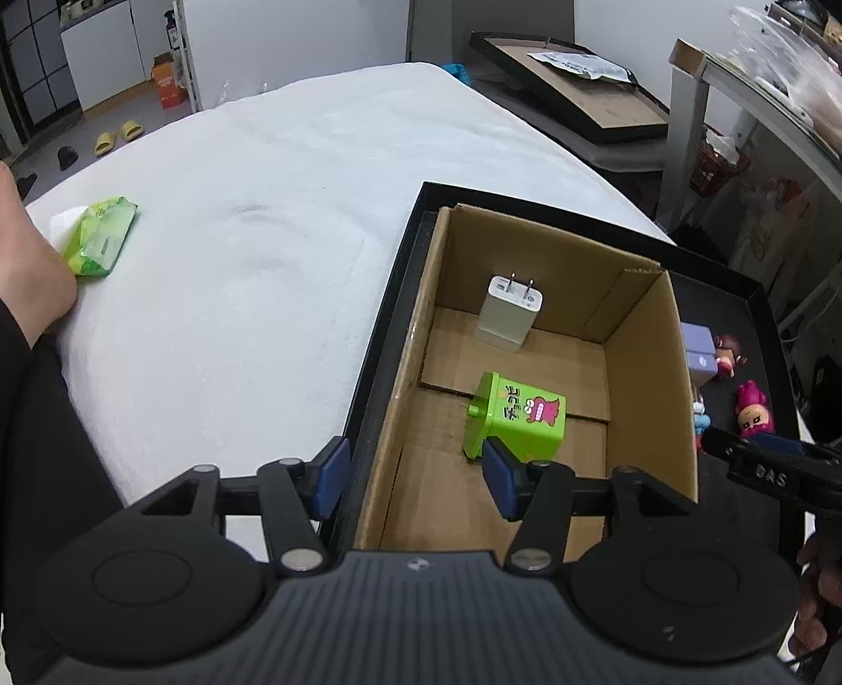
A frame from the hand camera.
<question>From the camera's own point of view, is the green packet at <98, 236> toward its right or left?</question>
<answer>left</answer>
<question>Which way should the black tray at <717, 298> slide to get closer to the centre of the photo, right or left?</question>
<answer>left</answer>
<question>Suppose a caption reads 'the green packet at <98, 236> appears on the right side of the green toy at <515, 412>'. Is the caption correct?</question>
<answer>no</answer>
<question>With x increasing rightward in the image, would sorting the list [the pink toy at <750, 403>, the white charger] by ascending x leave it unchanged?</question>
<answer>no</answer>
<question>If the left and right halves of the photo were swapped, would the part of the white cover at <220, 343> end up in the right half?</question>
<answer>yes</answer>
<question>Imagine showing someone this image flipped left-to-right; which object would they see farther right, the white charger or the pink toy at <750, 403>?</question>
<answer>the white charger</answer>
